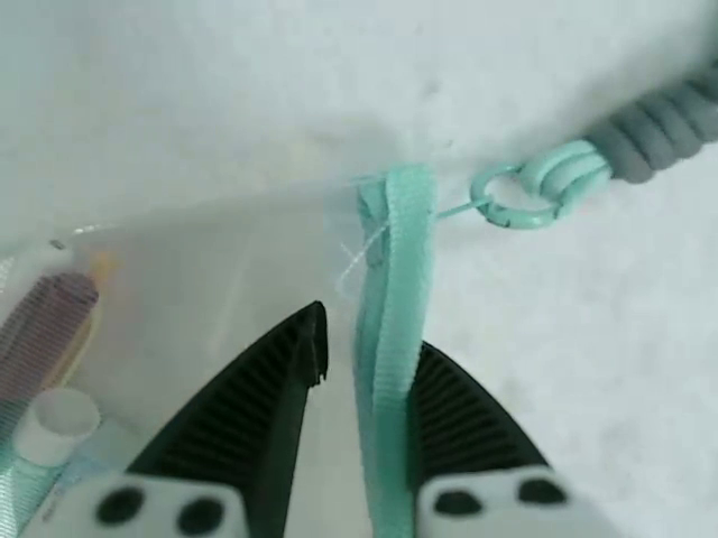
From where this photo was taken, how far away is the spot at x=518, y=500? 0.08 m
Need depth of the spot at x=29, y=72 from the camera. 0.12 m
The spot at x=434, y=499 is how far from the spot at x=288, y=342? 0.05 m
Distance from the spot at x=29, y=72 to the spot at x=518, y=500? 0.14 m
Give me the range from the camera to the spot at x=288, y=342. 0.12 m
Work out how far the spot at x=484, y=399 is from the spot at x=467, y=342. 0.06 m
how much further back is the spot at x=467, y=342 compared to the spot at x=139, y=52 0.04 m
